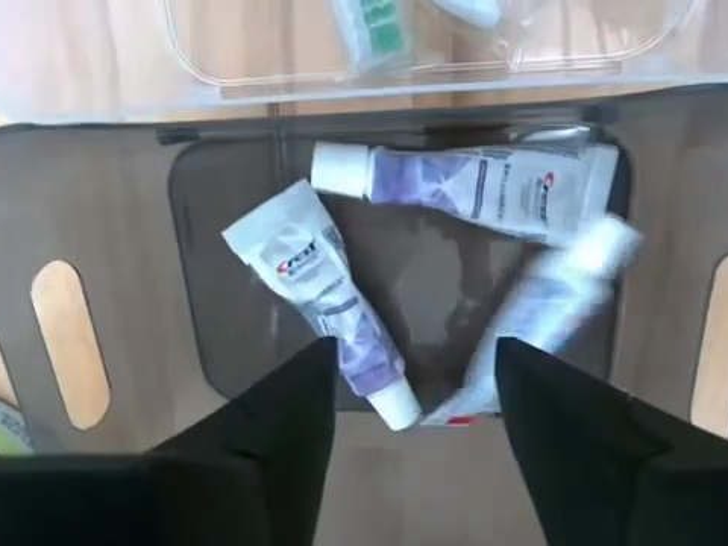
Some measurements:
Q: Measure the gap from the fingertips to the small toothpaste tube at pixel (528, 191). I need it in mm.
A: 83 mm
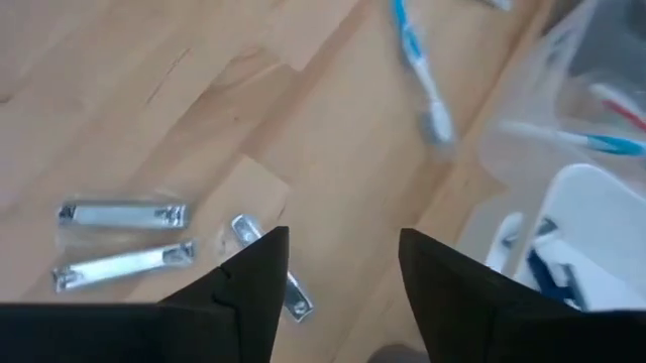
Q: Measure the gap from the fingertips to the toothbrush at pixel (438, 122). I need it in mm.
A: 164 mm
